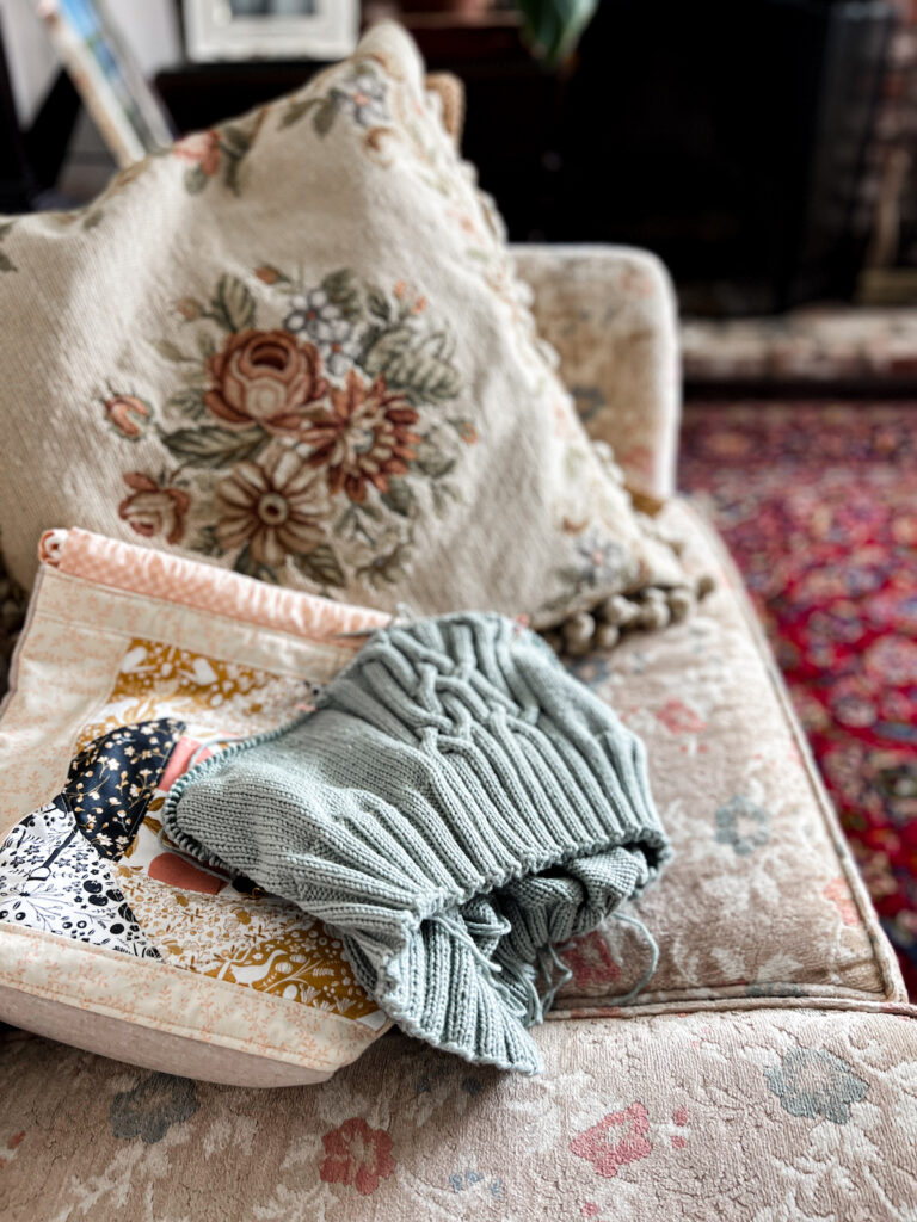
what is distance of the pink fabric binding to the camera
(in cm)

78.2 centimetres

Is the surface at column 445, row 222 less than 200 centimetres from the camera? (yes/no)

yes

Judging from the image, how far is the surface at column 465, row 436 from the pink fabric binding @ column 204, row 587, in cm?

18.8 centimetres

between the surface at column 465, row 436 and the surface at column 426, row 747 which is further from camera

the surface at column 465, row 436

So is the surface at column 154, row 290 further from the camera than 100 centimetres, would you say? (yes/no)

no

